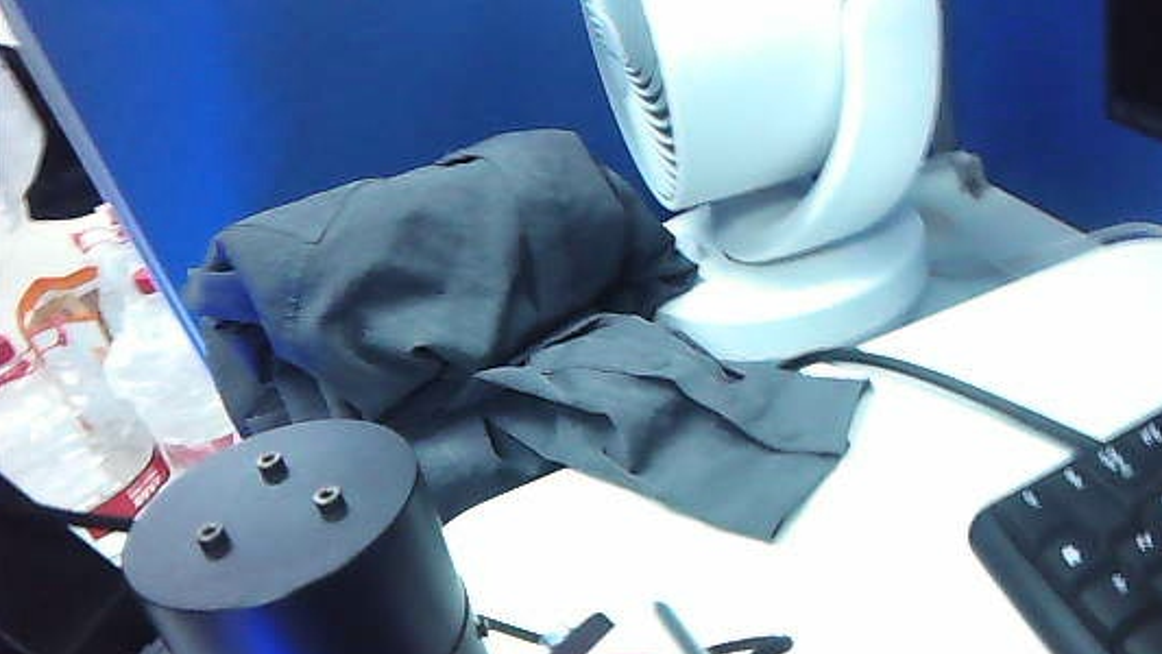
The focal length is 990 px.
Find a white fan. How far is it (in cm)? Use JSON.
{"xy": [759, 77], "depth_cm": 50.5}
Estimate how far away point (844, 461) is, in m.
0.468
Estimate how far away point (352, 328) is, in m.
0.483
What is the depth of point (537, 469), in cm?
51.2
